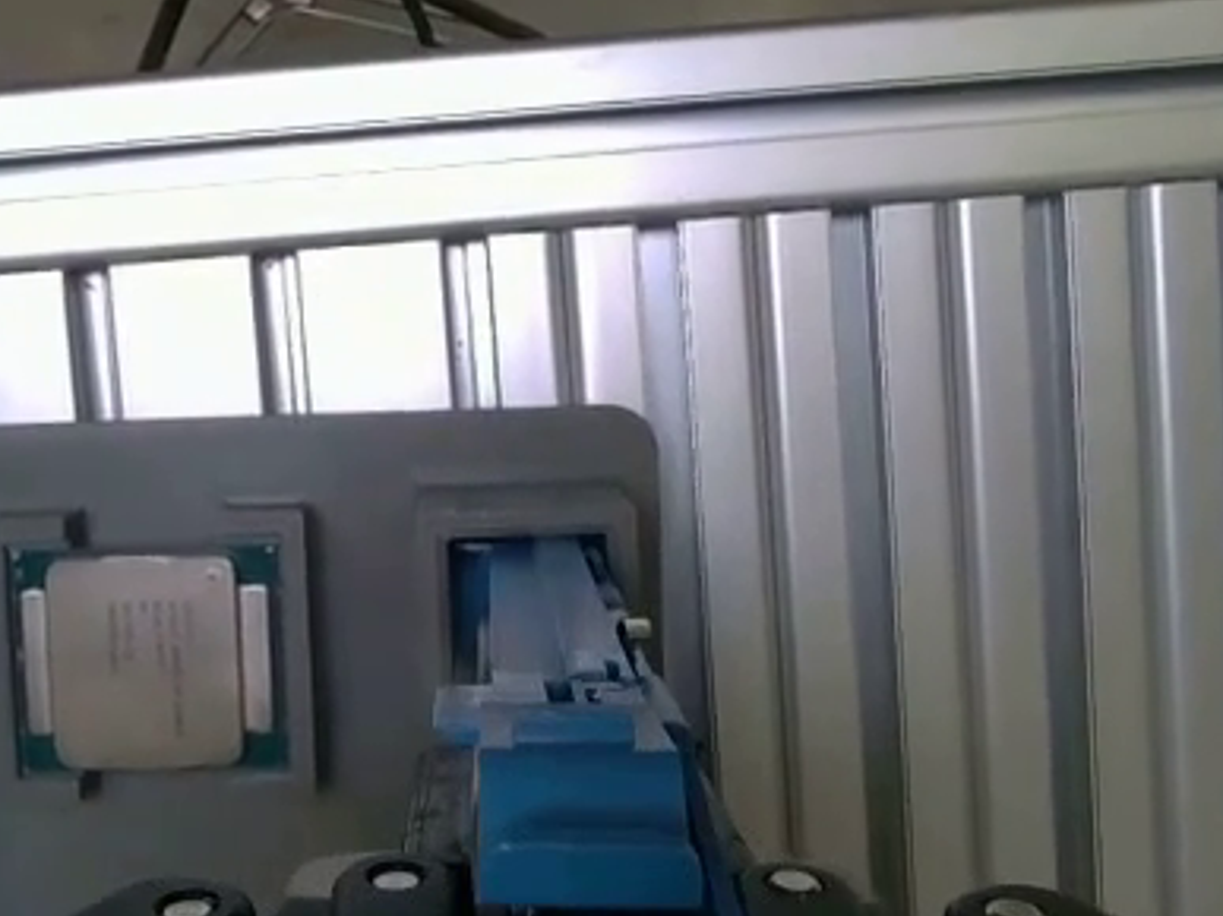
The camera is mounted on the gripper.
Q1. What's the minimum gripper opening that fits around the square silver processor chip @ 143,626? Give it in inches.
A1. Around 1.5 in.

